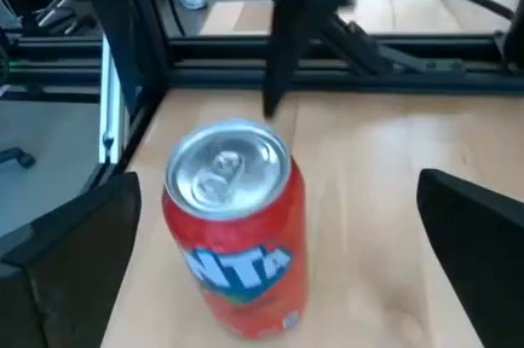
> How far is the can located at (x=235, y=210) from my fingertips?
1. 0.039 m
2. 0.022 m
1. 0.039 m
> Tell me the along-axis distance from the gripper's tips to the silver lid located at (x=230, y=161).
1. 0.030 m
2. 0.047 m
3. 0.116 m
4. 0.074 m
2. 0.047 m
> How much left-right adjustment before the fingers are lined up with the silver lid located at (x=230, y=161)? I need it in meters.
Left 0.015 m
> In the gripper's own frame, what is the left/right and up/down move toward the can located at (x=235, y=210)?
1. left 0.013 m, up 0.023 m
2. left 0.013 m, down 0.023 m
2. left 0.013 m, down 0.023 m
